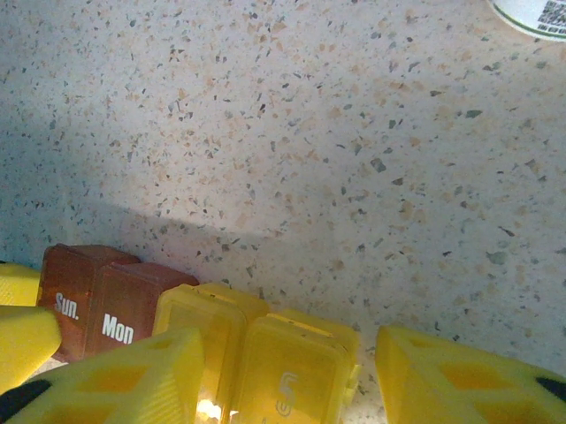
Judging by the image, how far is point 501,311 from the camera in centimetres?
8.9

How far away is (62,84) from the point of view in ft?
0.534

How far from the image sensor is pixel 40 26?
171 millimetres

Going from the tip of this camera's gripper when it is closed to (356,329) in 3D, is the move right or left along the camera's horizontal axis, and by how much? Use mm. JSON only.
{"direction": "right", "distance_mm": 20}

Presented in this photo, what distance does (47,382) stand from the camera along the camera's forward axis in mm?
63

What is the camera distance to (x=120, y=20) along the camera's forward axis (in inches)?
5.87

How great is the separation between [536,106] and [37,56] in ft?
0.696

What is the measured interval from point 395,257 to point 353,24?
2.89 inches

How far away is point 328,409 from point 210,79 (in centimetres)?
11.4

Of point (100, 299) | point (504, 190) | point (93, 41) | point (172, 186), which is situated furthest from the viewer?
point (93, 41)

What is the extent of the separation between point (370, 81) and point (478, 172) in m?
0.041

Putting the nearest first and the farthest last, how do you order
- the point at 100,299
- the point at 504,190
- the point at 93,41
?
1. the point at 504,190
2. the point at 100,299
3. the point at 93,41

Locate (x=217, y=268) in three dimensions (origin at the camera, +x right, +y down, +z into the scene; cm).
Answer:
(-2.4, 1.9, 12.4)

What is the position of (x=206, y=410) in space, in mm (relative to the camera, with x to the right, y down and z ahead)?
(-21, 54, 94)

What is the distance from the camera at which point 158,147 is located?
13.7cm

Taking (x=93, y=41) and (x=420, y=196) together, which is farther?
(x=93, y=41)

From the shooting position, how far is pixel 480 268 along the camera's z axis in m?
0.091

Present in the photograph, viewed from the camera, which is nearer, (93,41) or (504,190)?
(504,190)

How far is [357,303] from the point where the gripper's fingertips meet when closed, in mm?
25

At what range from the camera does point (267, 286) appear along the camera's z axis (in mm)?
116

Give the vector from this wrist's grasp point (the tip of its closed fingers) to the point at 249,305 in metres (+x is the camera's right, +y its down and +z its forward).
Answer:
(-0.012, -0.008, 0.009)

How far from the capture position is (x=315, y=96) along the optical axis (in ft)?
0.367

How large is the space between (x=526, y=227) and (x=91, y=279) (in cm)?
13.2

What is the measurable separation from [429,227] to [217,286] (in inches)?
2.67

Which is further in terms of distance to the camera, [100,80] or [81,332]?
[100,80]

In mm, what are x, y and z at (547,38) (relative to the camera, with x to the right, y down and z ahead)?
(66, -44, 85)

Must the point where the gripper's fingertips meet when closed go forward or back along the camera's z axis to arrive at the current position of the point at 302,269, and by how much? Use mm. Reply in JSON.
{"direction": "forward", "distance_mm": 18}
